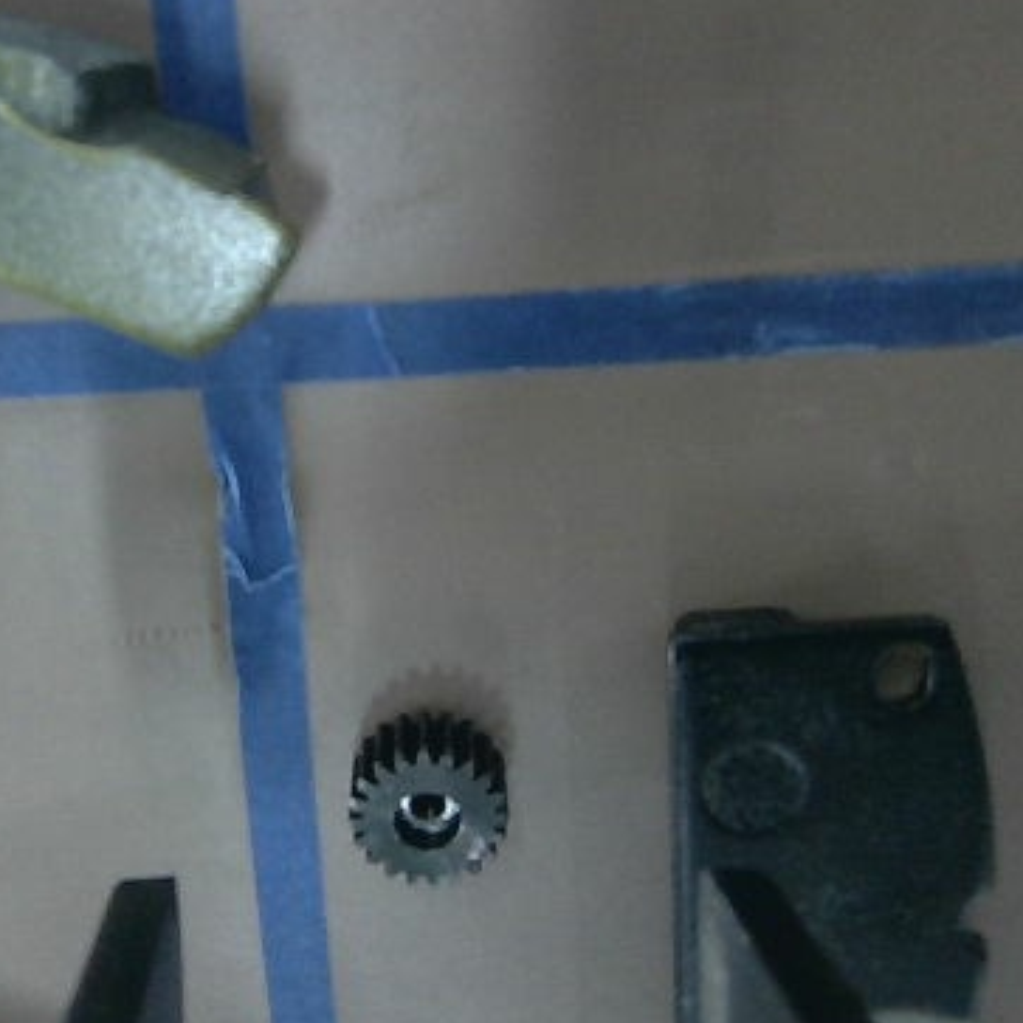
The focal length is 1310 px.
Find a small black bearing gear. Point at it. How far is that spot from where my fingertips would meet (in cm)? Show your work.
Where the fingertips would meet: at (436, 938), depth ≈ 16.0 cm
Small black bearing gear: at (429, 796), depth ≈ 17.9 cm
Forward = object depth − fingertip depth = 17.9 − 16.0 = 1.9 cm
Right of the fingertips ≈ 0.1 cm
Down from the fingertips ≈ -1.3 cm
Straight-line distance = √(forward² + right² + down²) = √(1.9² + 0.1² + (-1.3)²) = 2.3 cm
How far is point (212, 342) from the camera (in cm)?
14.8
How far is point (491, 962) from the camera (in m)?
0.20
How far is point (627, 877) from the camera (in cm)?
18.8
